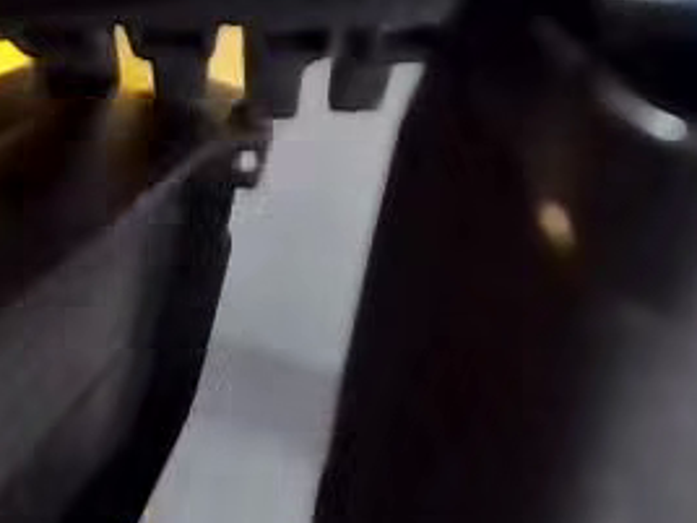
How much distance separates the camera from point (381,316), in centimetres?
6.6 cm, roughly.
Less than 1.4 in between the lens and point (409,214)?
No.
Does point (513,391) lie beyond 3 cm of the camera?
Yes.
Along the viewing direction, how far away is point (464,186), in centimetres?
Point (464,186) sits about 5.4 cm away.
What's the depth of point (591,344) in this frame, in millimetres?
Maybe 47 mm.
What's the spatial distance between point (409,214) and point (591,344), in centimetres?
Roughly 2.0 cm.
